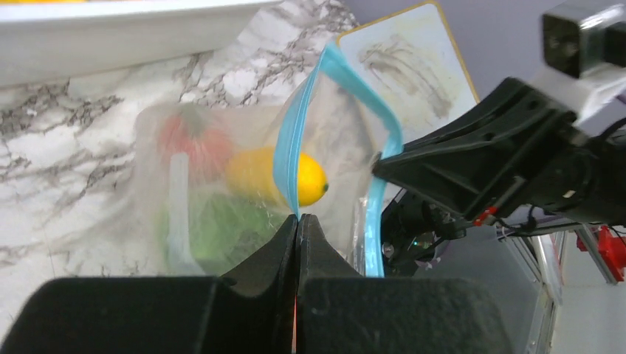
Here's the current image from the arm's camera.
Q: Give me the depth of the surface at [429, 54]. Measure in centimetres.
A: Close to 60.9 centimetres.
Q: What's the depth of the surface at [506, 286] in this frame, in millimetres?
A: Close to 787 millimetres.
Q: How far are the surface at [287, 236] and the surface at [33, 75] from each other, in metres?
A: Somewhere around 0.392 metres.
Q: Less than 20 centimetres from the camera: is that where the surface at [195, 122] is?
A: no
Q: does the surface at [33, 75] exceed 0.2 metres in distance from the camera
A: yes
